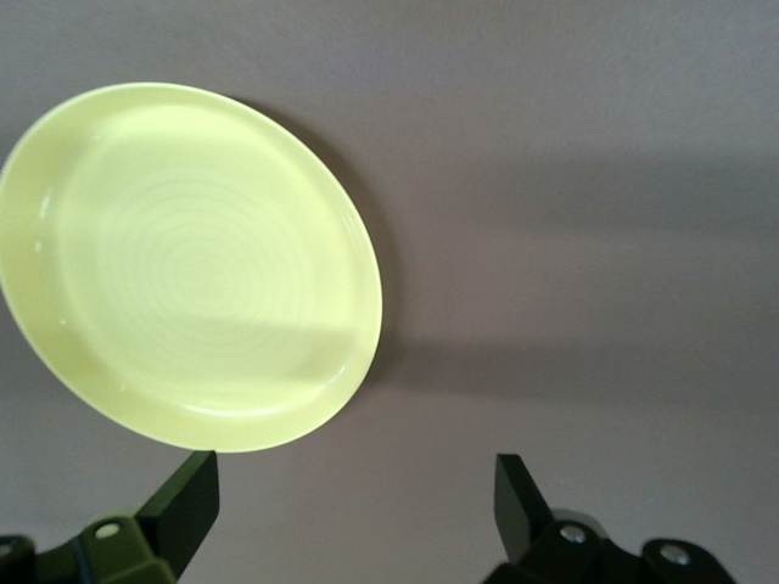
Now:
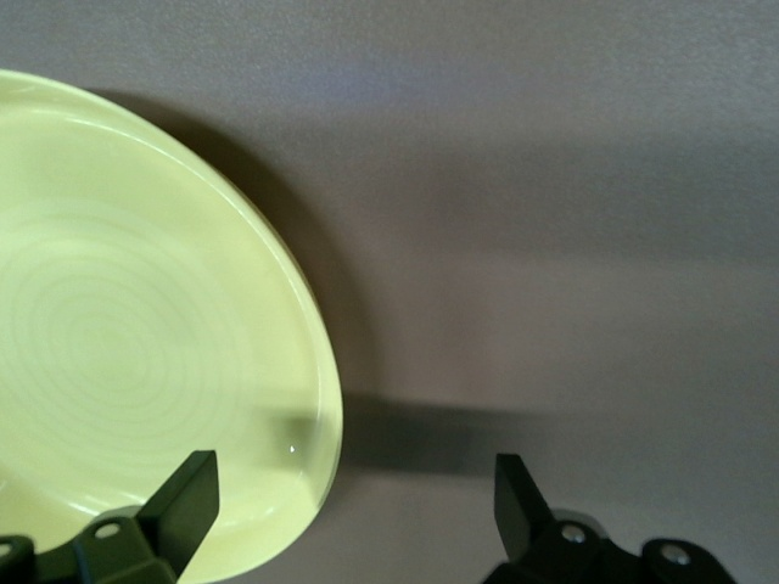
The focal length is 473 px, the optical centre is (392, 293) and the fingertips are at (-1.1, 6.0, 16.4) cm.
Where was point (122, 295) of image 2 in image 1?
[225, 242]
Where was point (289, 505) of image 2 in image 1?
[325, 402]
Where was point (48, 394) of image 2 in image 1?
[158, 318]
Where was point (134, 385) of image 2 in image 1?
[227, 314]
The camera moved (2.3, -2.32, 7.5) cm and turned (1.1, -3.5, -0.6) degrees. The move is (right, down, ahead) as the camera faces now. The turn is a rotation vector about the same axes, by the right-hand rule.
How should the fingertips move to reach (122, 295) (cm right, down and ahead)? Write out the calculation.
Same point in image 1: (225, 242)
Lens distortion: small
Without the rotation = (225, 242) rotated by (-1.1, 3.5, 0.6) degrees = (258, 251)
Disparity in x = 258 − 122 = 136 px
Pixels from centre = 258 − 392 = -134 px
Depth = (focal length × move right − pixels from centre × move ahead) / disparity = (473 × 2.3 − (-134) × 7.5) / 136 = (1087.9 − (-1005)) / 136 = 2092.9 / 136 = 15.4 cm
Right of the camera = (x − centre x) × depth / focal length = (122 − 392) × 15.4 / 473 = -8.8 cm
Down from the camera = (y − centre y) × depth / focal length = (295 − 293) × 15.4 / 473 = 0.1 cm
Offset = (right, down, depth) − fingertips = (-8.8, 0.1, 15.4) − (-1.1, 6.0, 16.4) = (-7.7, -5.9, -1.0) cm
Between the fingers? no
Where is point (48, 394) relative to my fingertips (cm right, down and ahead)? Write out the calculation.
Same point in image 1: (158, 318)
Lens distortion: small
Without the rotation = (158, 318) rotated by (-1.1, 3.5, 0.6) degrees = (192, 324)
Disparity in x = 192 − 48 = 144 px
Pixels from centre = 192 − 392 = -200 px
Depth = (focal length × move right − pixels from centre × move ahead) / disparity = (473 × 2.3 − (-200) × 7.5) / 144 = (1087.9 − (-1500)) / 144 = 2587.9 / 144 = 18.0 cm
Right of the camera ≈ -13.3 cm
Down from the camera ≈ 3.9 cm
Offset = (right, down, depth) − fingertips = (-13.3, 3.9, 18.0) − (-1.1, 6.0, 16.4) = (-12.2, -2.1, 1.6) cm
Between the fingers? no
